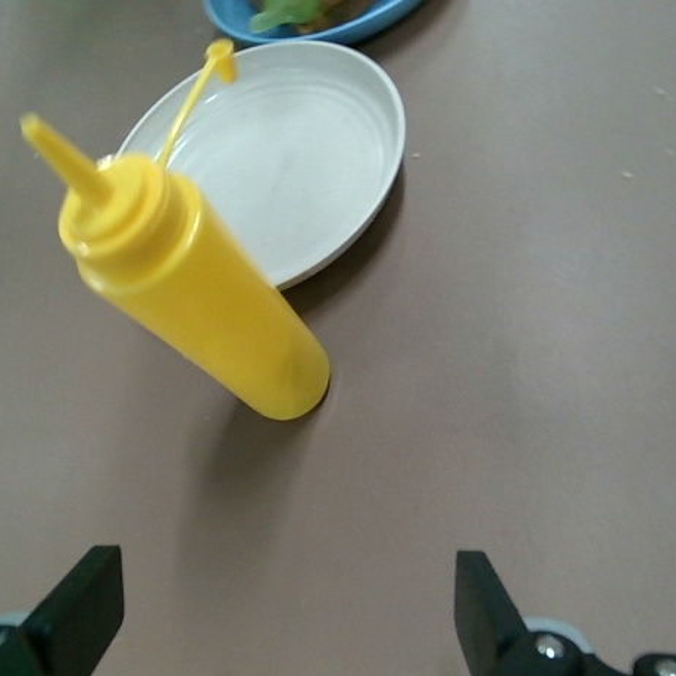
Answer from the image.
Prompt: What horizontal-and-vertical displacement aligns the gripper with the plate at 293,147 in cm? Roughly is fine.
Response: 1 left, 17 up

Prompt: Give the up/down error between the gripper's forward axis and the yellow bottle at 146,238, measured in the wrist camera view. Use cm. Roughly is fine.
Response: 9 up

Prompt: Which way should the end effector shift to line up with the yellow bottle at 146,238, left or right?
Response: left

Prompt: How far is the plate at 293,147 beyond where the jaws currently end, along the gripper axis in cm? Roughly is fine. Digits only.
Response: 22

